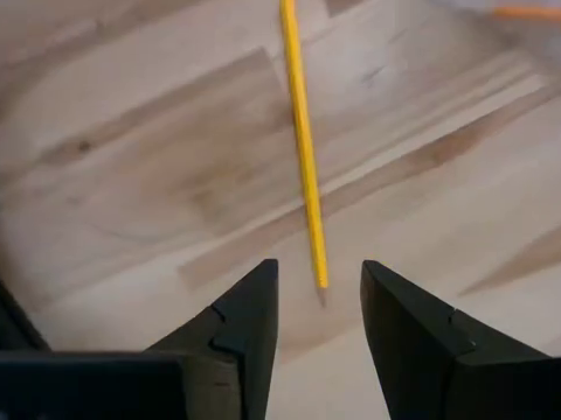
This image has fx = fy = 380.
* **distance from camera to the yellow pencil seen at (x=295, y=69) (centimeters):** 20.5
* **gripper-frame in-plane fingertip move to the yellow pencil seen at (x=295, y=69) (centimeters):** left by 0.9, up by 5.9
